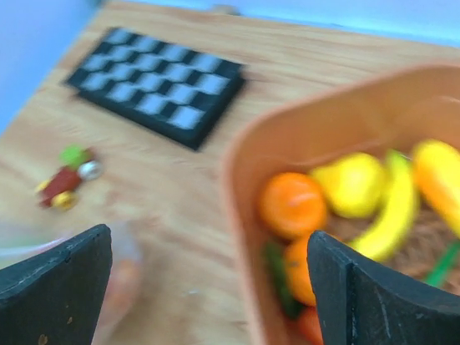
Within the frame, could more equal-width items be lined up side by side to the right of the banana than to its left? no
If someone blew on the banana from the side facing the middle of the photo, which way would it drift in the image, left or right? right
